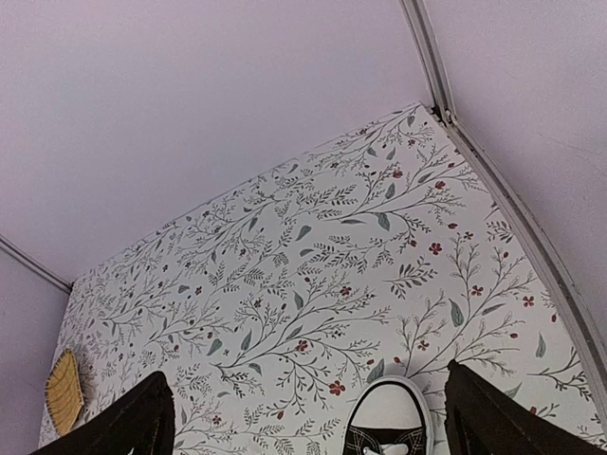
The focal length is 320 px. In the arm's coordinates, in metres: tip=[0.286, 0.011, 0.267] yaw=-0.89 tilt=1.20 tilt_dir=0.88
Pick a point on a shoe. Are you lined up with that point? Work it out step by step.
Shoe: at (389, 422)
Spot straight below the gripper: (418, 424)
Gap right in the picture: about -0.025 m
Gap up in the picture: about 0.006 m
Picture right, in the arm's axes = (cos(yaw), sin(yaw)) = (cos(-0.89), sin(-0.89)) = (0.629, -0.777)
Picture up, in the arm's axes = (-sin(yaw), cos(yaw)) = (0.777, 0.629)
Move = gap right * picture right + gap up * picture up = -0.025 * (0.629, -0.777) + 0.006 * (0.777, 0.629) = (-0.011, 0.023) m
New position = tip + move = (0.286, 0.011) + (-0.011, 0.023) = (0.275, 0.034) m
Length of the move = sqrt((-0.011)^2 + 0.023^2) = 0.025 m
Lined up (within 0.02 m)? 0.025 >= 0.02, so no
